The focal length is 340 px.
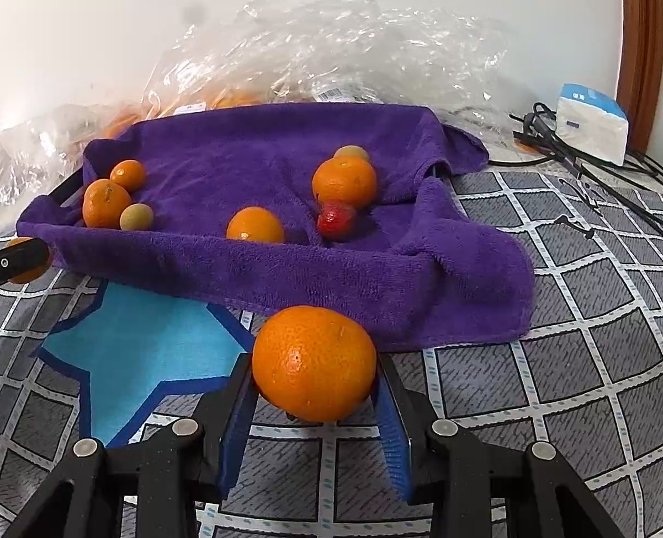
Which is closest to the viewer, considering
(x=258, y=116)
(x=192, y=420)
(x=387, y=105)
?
(x=192, y=420)

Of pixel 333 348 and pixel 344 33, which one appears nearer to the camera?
pixel 333 348

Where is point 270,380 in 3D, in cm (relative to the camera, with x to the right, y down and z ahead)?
(-1.8, 3.3, 9.7)

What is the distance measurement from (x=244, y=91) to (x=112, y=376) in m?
0.344

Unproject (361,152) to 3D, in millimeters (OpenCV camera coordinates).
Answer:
(21, -80, 224)

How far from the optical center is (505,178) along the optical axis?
23.0cm

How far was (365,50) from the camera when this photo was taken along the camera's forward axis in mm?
321

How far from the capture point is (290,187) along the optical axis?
23.7 cm

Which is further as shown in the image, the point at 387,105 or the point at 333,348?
the point at 387,105

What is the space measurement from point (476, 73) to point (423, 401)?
0.371 metres

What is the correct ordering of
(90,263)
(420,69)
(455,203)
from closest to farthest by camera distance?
(90,263)
(455,203)
(420,69)

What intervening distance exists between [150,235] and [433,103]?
1.034ft

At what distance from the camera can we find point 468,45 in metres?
0.292

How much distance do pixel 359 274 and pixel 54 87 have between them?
0.660 m

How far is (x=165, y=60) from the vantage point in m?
0.340

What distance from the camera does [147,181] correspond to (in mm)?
274

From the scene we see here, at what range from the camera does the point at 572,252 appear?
16.7 cm

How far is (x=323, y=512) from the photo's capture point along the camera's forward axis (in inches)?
3.74

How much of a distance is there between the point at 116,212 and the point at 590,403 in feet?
0.986

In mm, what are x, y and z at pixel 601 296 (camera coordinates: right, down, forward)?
(147, 14, 141)

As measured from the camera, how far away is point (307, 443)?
11.6 centimetres

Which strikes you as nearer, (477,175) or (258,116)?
(477,175)

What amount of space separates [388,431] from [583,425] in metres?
0.093
